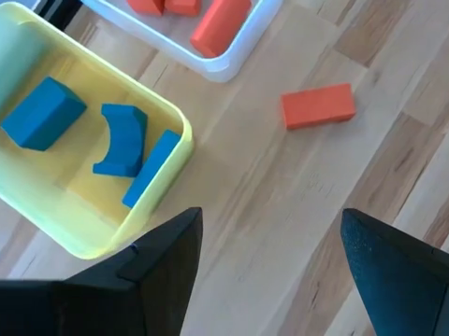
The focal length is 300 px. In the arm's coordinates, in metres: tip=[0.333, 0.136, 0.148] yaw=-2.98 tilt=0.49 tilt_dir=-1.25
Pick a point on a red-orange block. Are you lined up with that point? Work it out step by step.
Red-orange block: pixel (317, 106)
Going straight down, the gripper lands at: (277, 217)
Error right in the picture ≈ 0.036 m
Error up in the picture ≈ 0.094 m
Picture right, in the arm's axes = (cos(yaw), sin(yaw)) = (cos(-2.98), sin(-2.98)) = (-0.987, -0.161)
Picture up, in the arm's axes = (-sin(yaw), cos(yaw)) = (0.161, -0.987)
Move = error right * picture right + error up * picture up = 0.036 * (-0.987, -0.161) + 0.094 * (0.161, -0.987) = (-0.020, -0.099) m
Target = tip + move = (0.333, 0.136) + (-0.020, -0.099) = (0.313, 0.037) m
Length of the move = sqrt((-0.020)^2 + (-0.099)^2) = 0.101 m
Lined up (within 0.02 m)? 0.101 >= 0.02, so no
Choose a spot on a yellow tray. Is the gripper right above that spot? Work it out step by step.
Yellow tray: pixel (18, 50)
Going straight down, the gripper lands at: (277, 217)
Error right in the picture ≈ -0.226 m
Error up in the picture ≈ 0.145 m
Picture right, in the arm's axes = (cos(yaw), sin(yaw)) = (cos(-2.98), sin(-2.98)) = (-0.987, -0.161)
Picture up, in the arm's axes = (-sin(yaw), cos(yaw)) = (0.161, -0.987)
Move = error right * picture right + error up * picture up = -0.226 * (-0.987, -0.161) + 0.145 * (0.161, -0.987) = (0.246, -0.107) m
Target = tip + move = (0.333, 0.136) + (0.246, -0.107) = (0.579, 0.029) m
Length of the move = sqrt(0.246^2 + (-0.107)^2) = 0.268 m
Lined up (within 0.02 m)? 0.268 >= 0.02, so no
